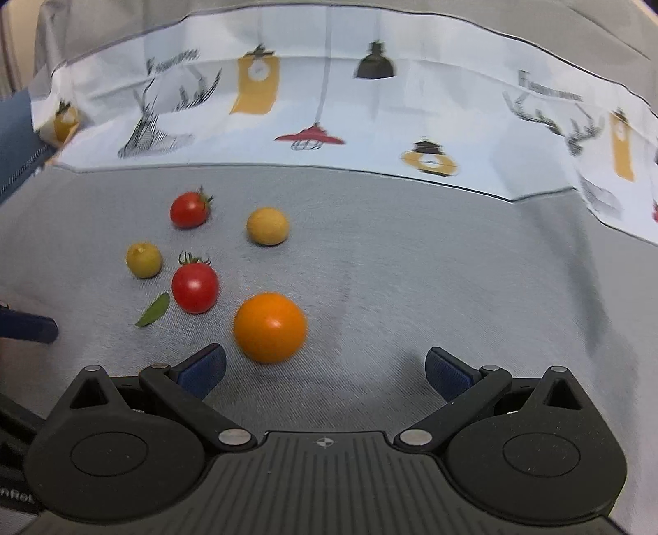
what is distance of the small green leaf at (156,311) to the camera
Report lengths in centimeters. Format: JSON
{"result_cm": 18.2}
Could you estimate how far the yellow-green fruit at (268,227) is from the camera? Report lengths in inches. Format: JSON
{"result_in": 8.3}
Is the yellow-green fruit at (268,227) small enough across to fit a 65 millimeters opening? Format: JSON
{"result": true}
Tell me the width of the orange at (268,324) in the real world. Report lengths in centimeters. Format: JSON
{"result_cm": 3.7}
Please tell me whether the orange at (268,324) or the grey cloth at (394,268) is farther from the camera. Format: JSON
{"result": "grey cloth"}
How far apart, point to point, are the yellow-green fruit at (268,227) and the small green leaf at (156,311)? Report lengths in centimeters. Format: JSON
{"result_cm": 9.7}
